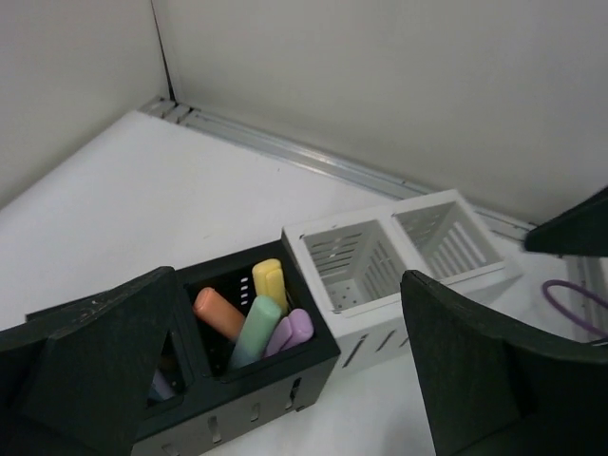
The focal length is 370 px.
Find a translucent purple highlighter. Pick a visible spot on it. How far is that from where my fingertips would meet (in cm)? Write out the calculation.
Where the fingertips would meet: at (286, 276), depth ≈ 14.9 cm
Translucent purple highlighter: at (294, 330), depth ≈ 25.6 cm
Forward = object depth - fingertip depth = 25.6 - 14.9 = 10.7 cm
Right of the fingertips ≈ 0.2 cm
Down from the fingertips ≈ 4.9 cm
Distance = sqrt(forward^2 + right^2 + down^2) = sqrt(10.7^2 + 0.2^2 + 4.9^2) = 11.8 cm
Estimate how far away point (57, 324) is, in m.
0.087
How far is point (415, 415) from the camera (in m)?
0.358
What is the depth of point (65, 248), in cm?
42.7
